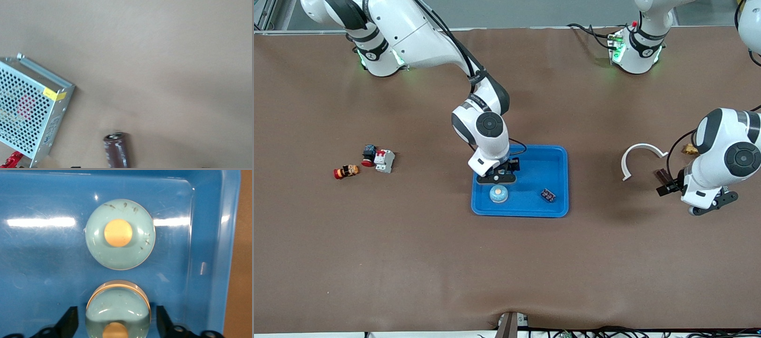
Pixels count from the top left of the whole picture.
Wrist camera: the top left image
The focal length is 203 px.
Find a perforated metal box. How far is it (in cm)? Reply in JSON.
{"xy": [27, 107], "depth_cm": 26.4}
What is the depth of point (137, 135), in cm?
28.6
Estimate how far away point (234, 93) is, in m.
0.251
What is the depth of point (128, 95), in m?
0.275
